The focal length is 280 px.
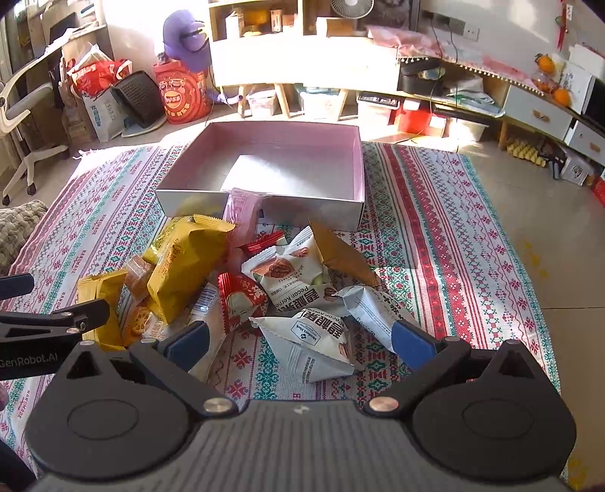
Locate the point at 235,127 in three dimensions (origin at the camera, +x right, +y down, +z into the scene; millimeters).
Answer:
(-110, -220, 435)

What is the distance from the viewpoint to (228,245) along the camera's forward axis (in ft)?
0.859

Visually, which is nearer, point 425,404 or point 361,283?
point 425,404

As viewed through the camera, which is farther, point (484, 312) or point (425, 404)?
point (484, 312)

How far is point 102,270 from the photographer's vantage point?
29.6 cm

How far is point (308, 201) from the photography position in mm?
298

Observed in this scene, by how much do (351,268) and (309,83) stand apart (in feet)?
3.553

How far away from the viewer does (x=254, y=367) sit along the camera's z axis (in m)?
0.227

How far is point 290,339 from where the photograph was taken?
0.190m

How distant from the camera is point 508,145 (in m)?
1.100

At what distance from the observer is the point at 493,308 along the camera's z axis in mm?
254

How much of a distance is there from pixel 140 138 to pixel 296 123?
1.187m

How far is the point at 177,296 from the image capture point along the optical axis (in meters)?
0.236

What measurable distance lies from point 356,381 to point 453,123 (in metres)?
1.310

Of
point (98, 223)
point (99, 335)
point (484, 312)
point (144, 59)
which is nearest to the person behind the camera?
point (99, 335)

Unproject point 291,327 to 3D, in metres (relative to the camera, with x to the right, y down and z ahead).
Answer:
(-0.006, 0.050, 0.196)

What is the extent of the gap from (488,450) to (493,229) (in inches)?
15.36

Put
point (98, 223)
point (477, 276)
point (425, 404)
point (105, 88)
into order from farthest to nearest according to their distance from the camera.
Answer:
point (105, 88) → point (98, 223) → point (477, 276) → point (425, 404)

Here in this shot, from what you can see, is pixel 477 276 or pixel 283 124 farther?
pixel 283 124

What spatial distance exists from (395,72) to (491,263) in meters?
1.008

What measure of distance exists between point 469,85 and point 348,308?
127.4cm

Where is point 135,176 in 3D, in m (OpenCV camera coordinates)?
(-0.288, -0.142, 0.417)

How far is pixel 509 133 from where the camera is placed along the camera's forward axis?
42.02 inches
